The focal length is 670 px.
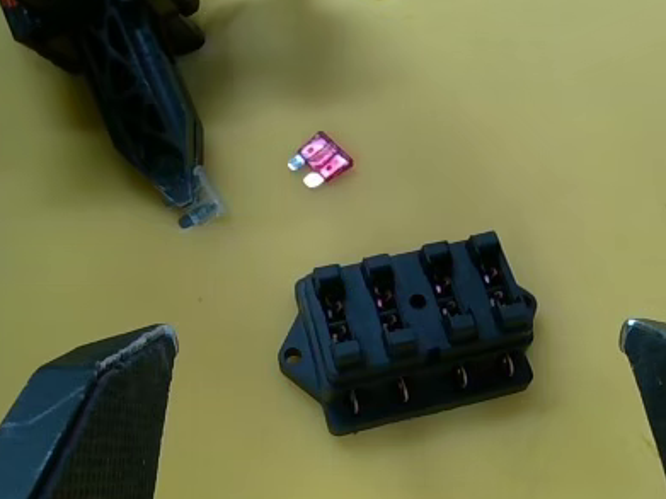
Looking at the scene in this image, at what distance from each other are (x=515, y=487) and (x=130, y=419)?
142mm

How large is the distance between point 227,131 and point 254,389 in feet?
0.329

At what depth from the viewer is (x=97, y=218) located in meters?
0.229

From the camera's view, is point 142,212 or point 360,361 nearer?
point 360,361

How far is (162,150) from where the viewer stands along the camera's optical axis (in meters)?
0.224

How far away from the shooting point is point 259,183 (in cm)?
24.0

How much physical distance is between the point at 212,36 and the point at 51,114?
2.79 inches

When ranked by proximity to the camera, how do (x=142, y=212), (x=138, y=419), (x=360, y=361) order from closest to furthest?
(x=138, y=419) < (x=360, y=361) < (x=142, y=212)

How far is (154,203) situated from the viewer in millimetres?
232

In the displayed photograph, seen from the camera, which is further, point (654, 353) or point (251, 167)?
point (251, 167)

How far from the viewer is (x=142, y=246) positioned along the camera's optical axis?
0.735 feet

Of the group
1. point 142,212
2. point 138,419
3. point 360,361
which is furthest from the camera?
point 142,212

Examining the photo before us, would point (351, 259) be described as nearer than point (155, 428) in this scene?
No

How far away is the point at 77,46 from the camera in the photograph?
0.761 feet

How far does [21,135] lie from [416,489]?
0.187 meters

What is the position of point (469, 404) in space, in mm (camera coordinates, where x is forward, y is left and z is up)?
(200, -42, -47)

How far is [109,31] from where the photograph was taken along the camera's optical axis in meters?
0.223

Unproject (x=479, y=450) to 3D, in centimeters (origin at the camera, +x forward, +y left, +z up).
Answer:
(19.5, -4.4, -6.0)

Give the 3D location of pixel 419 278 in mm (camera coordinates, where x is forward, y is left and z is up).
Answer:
(192, -25, -9)

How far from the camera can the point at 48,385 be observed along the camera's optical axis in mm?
73

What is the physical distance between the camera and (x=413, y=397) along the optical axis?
0.190m

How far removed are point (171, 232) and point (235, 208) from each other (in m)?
0.024

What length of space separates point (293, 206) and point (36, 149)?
96 mm
